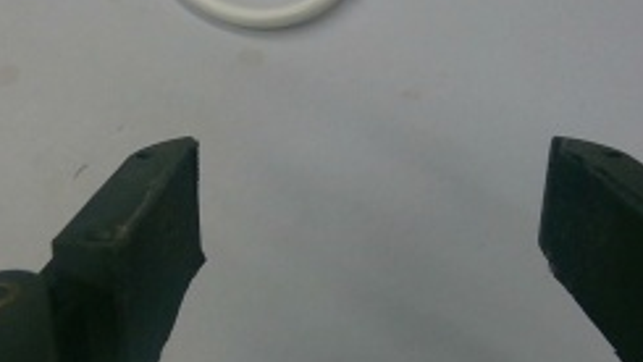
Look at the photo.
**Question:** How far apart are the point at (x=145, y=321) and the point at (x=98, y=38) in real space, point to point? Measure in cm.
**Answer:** 16.2 centimetres

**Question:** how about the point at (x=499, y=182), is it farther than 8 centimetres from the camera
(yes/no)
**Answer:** Yes

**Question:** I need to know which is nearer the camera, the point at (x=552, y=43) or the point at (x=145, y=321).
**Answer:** The point at (x=145, y=321)

